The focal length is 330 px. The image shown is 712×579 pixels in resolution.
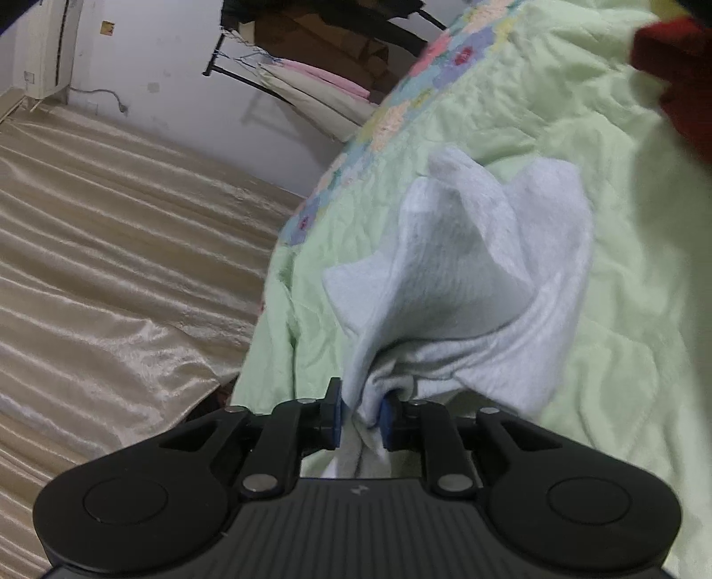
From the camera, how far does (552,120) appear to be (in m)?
0.227

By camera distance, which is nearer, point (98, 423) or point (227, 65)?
point (98, 423)

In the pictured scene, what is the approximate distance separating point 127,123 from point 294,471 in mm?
1943

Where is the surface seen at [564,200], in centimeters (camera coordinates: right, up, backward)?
(15.3, 8.3, -20.5)

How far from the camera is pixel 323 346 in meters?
0.428

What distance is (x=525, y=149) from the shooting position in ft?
0.840

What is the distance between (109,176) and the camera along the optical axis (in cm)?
108.2

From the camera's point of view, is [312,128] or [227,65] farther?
[312,128]

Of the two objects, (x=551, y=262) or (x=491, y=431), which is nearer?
(x=491, y=431)

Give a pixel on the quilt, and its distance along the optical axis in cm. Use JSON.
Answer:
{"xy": [623, 200], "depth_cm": 16.0}

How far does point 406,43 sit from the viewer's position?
0.704 metres

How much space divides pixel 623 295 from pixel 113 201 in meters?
1.593

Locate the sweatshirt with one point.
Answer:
(467,285)

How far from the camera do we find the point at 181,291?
3.698ft

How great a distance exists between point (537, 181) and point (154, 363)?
1.028 metres

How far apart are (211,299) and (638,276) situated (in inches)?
50.86

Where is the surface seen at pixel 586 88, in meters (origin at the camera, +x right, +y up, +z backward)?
(0.190, 0.186, -0.180)

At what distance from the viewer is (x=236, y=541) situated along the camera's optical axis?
40 millimetres

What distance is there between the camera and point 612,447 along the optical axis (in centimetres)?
13.2
